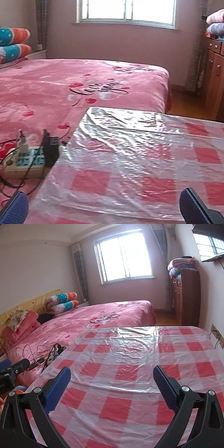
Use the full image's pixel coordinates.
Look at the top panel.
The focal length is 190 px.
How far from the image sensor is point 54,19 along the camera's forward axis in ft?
8.854

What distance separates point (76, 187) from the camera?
0.290 metres

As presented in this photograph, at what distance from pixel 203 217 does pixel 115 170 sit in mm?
265

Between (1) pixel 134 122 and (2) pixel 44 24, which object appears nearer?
(1) pixel 134 122

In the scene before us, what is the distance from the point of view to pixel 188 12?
220.1cm

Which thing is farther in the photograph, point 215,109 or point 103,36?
point 103,36

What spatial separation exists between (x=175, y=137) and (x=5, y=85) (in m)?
1.117

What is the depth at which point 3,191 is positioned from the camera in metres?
0.366

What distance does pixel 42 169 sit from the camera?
431 millimetres

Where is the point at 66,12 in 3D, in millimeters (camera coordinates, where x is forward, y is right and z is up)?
(2624, -669, 1538)

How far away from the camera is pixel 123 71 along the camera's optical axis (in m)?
1.462

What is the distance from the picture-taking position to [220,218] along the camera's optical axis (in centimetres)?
7.3

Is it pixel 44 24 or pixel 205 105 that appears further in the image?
pixel 44 24

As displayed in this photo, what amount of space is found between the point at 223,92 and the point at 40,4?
8.962ft

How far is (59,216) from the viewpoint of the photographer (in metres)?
0.237

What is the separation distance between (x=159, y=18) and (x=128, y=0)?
49.7cm

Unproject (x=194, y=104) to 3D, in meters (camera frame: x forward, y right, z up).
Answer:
(2.170, 0.982, 0.109)

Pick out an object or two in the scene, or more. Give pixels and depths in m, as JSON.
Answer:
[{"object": "power strip", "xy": [26, 160], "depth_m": 0.450}, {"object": "pink bed", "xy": [30, 95], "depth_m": 0.933}]
